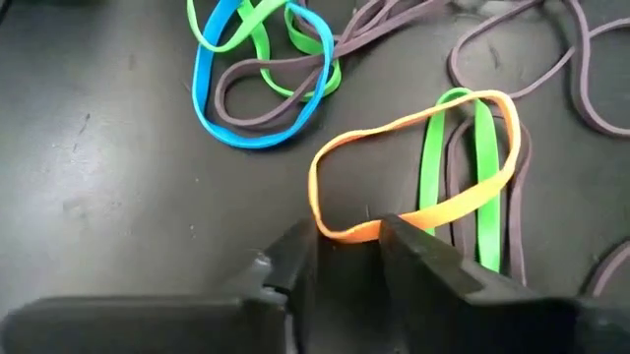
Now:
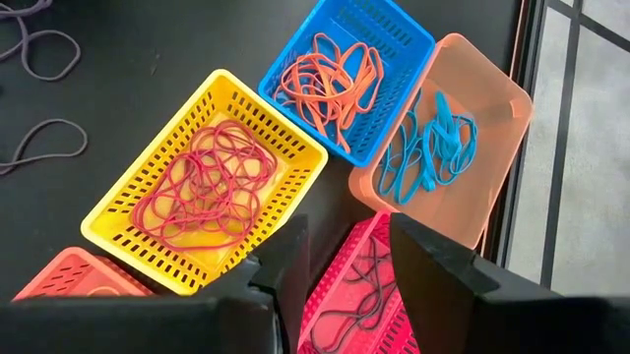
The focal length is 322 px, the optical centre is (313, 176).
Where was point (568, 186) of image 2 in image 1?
out of view
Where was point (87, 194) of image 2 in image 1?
out of view
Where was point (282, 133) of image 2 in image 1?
out of view
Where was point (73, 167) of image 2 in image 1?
out of view
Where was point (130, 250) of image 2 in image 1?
out of view
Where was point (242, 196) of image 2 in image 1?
out of view
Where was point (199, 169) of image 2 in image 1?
out of view
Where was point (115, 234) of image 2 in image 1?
out of view
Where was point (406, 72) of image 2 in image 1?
out of view
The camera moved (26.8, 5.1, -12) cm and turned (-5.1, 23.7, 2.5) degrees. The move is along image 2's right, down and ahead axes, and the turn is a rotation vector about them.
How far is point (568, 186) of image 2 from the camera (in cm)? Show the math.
In image 1: out of view, so can't triangulate
Depth by eye ≈ 155.6 cm
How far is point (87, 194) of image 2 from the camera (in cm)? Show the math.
In image 1: out of view, so can't triangulate
Depth by eye ≈ 26.0 cm
